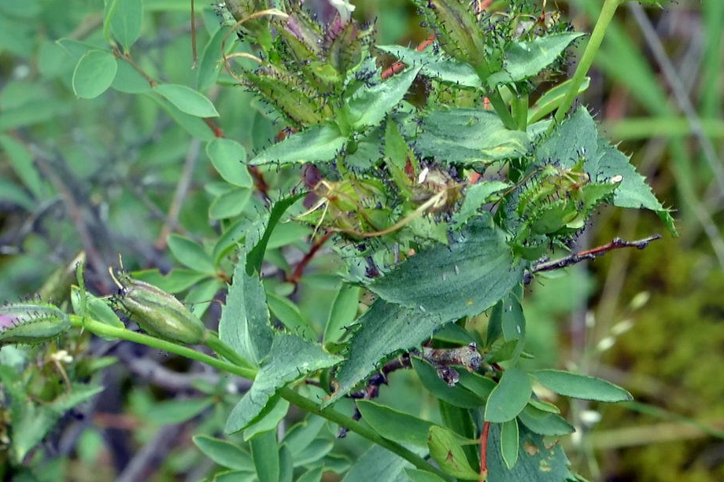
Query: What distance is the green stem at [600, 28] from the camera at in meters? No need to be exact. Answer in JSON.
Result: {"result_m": 0.27}
